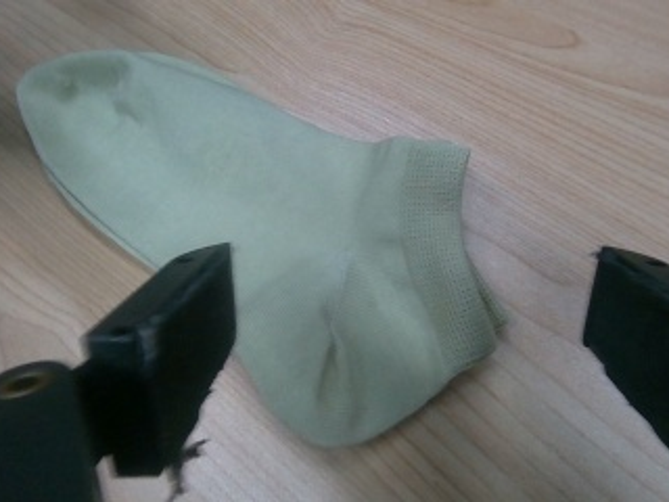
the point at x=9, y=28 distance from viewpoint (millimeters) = 232
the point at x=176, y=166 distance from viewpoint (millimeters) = 170
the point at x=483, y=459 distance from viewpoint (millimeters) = 125
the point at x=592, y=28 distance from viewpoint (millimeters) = 180
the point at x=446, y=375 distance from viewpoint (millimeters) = 131
